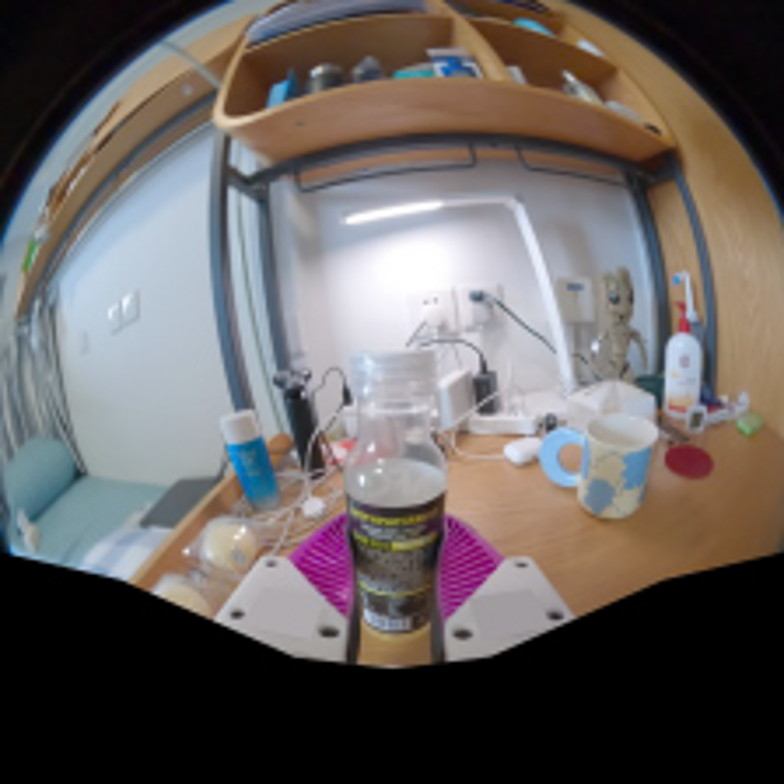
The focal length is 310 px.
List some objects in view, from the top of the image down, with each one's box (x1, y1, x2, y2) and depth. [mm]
brown figurine: [595, 266, 648, 382]; 376 mm
black cylindrical bottle: [284, 385, 326, 476]; 413 mm
blue bottle: [220, 410, 280, 511]; 323 mm
blue and white mug: [539, 413, 658, 518]; 195 mm
white power strip: [466, 413, 539, 434]; 478 mm
white computer mouse: [504, 438, 542, 466]; 370 mm

